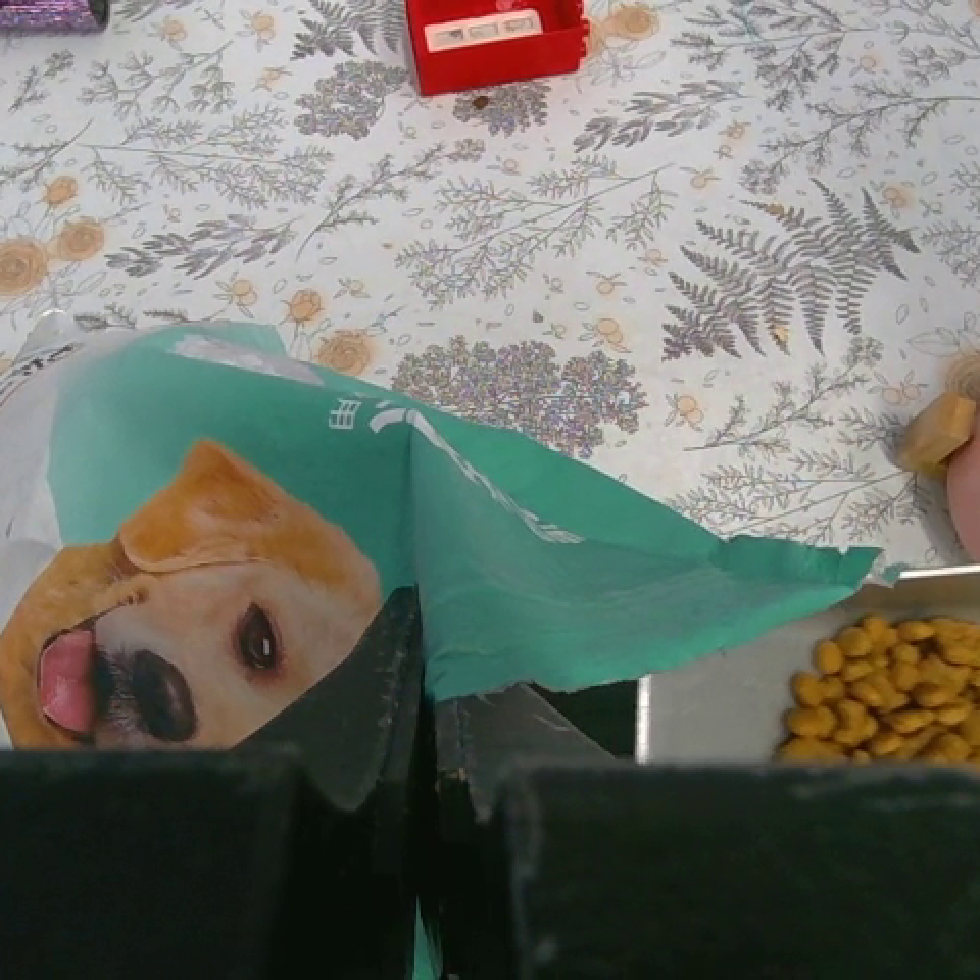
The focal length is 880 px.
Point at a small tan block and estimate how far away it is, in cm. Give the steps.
Position in the image: (936, 431)
Edges: (911, 470), (964, 397)
Span in pixels = sqrt((964 - 911)^2 + (470 - 397)^2) = 90 px
Physical span: about 4.4 cm
Depth = focal length * physical span / span in pixels = 880 * 4.4 / 90 = 43.0 cm
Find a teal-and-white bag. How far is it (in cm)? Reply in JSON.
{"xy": [246, 470], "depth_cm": 20.1}
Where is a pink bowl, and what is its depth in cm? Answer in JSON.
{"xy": [976, 474], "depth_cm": 38.4}
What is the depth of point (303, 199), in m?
0.509
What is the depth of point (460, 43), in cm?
50.5
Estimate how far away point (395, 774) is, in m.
0.075
